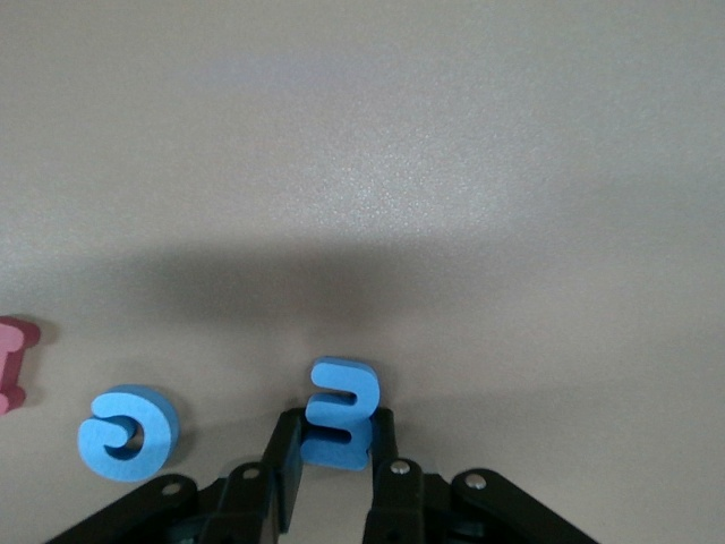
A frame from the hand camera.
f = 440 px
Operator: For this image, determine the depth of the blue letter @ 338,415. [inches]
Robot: around 5.7 inches
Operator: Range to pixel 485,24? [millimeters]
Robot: around 145 millimeters
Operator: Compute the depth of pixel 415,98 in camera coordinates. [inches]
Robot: around 5.8 inches
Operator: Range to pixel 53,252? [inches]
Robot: around 5.8 inches
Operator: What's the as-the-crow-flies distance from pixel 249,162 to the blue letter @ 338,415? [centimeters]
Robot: around 8.9 centimeters
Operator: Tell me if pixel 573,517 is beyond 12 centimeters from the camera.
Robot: yes
